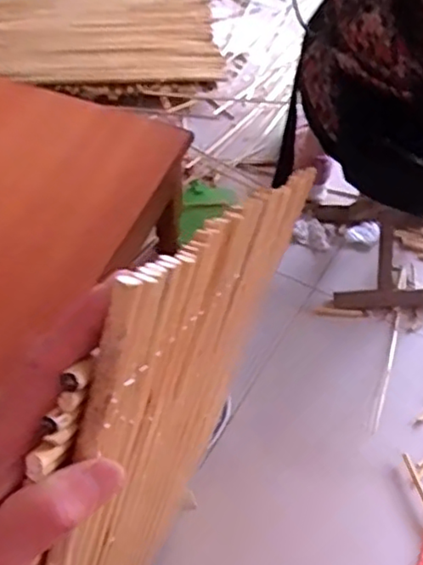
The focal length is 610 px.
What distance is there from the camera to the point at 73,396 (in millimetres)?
212

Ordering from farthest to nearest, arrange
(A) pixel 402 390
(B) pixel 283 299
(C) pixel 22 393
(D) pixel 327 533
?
(B) pixel 283 299 → (A) pixel 402 390 → (D) pixel 327 533 → (C) pixel 22 393

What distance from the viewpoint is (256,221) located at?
385mm

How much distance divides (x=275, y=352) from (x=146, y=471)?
0.641 meters

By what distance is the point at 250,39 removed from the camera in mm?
1564

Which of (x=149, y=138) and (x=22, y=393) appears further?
(x=149, y=138)

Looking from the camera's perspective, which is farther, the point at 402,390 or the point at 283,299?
the point at 283,299

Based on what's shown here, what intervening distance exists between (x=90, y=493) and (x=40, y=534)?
0.073 ft

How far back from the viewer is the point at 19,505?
20.8 centimetres

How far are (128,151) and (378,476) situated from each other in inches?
23.50

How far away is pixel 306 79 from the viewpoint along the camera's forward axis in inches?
34.06

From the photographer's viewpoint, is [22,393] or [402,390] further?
[402,390]

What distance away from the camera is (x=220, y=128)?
1.336m

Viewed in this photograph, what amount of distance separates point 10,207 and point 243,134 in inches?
23.70

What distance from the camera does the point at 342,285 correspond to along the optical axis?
1071mm

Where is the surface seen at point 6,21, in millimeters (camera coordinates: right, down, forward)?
(-453, -557, 1543)

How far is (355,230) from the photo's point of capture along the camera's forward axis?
1144 mm

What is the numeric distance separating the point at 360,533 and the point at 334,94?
583 millimetres

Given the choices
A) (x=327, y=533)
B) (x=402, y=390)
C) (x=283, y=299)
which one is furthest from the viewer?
(x=283, y=299)

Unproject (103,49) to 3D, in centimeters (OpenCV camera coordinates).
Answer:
(-22.9, -48.1, 146.7)

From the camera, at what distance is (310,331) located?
39.38 inches

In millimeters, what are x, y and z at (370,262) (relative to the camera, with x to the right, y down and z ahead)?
(288, -28, 1101)

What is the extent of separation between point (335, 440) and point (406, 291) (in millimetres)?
322
